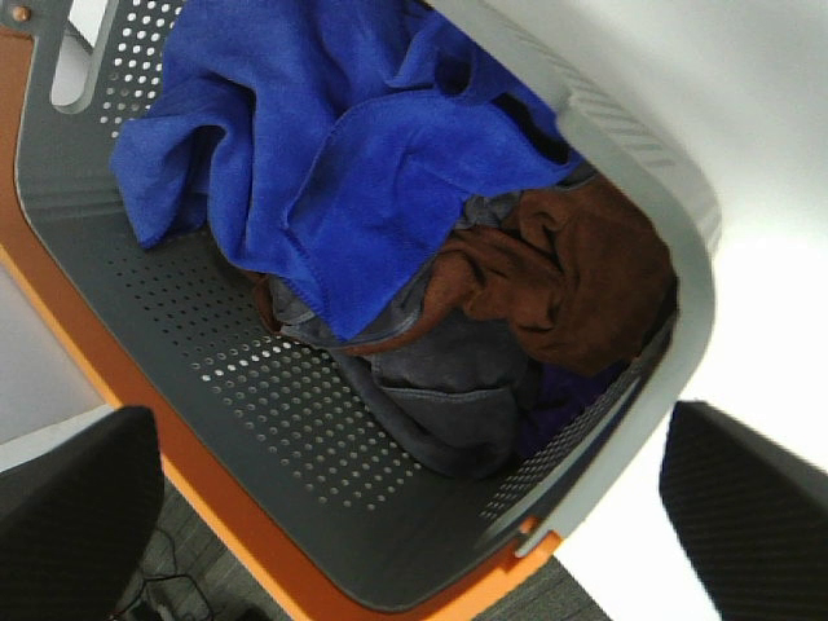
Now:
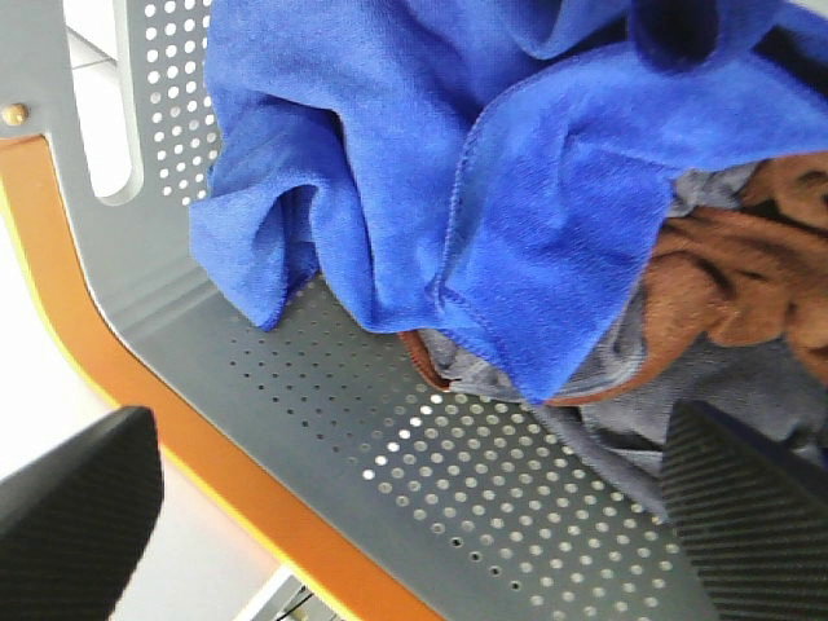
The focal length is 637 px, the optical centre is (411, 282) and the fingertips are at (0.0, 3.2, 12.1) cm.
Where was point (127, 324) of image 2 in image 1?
[35, 206]
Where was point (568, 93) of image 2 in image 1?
[409, 123]
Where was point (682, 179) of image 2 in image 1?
[469, 203]
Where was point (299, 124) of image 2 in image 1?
[224, 94]
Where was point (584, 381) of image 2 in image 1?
[377, 333]
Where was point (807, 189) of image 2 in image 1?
[536, 220]
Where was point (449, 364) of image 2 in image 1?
[285, 309]
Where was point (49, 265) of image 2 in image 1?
out of view
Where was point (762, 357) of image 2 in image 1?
[491, 330]
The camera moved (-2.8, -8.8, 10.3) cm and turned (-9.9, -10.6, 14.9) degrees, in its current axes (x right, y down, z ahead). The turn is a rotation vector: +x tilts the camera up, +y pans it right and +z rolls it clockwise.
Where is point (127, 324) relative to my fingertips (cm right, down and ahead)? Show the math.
In image 1: (35, 206)
Lens distortion: small
With the camera's turn undone = (35, 206) rotated by (9.9, 10.6, -14.9) degrees = (153, 184)
Parallax in y = 184 - 324 = -140 px
Pixels from centre = 184 - 282 = -98 px
Depth = (focal length · move down - pixels from centre · move ahead) / parallax = (637 · (-8.8) - (-98) · 10.3) / (-140) = (-5605.6 - (-1009.4)) / (-140) = -4596.2 / (-140) = 32.8 cm
Right of the camera ≈ -14.5 cm
Down from the camera ≈ 2.1 cm
From the fingertips = (right, down, depth) - fingertips = (-14.5, 2.1, 32.8) - (0.0, 3.2, 12.1) = (-14.5, -1.1, 20.7) cm
Between the fingers? no
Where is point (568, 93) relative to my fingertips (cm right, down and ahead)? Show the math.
In image 1: (409, 123)
Lens distortion: small
With the camera's turn undone = (409, 123) rotated by (9.9, 10.6, -14.9) degrees = (471, -11)
Parallax in y = -11 - 93 = -104 px
Pixels from centre = -11 - 282 = -293 px
Depth = (focal length · move down - pixels from centre · move ahead) / parallax = (637 · (-8.8) - (-293) · 10.3) / (-104) = (-5605.6 - (-3017.9)) / (-104) = -2587.7 / (-104) = 24.9 cm
Right of the camera = (x - centre x) · depth / focal length = (568 - 411) · 24.9 / 637 = 6.1 cm
Down from the camera = (y - centre y) · depth / focal length = (93 - 282) · 24.9 / 637 = -7.4 cm
From the fingertips = (right, down, depth) - fingertips = (6.1, -7.4, 24.9) - (0.0, 3.2, 12.1) = (6.1, -10.6, 12.8) cm
Between the fingers? no
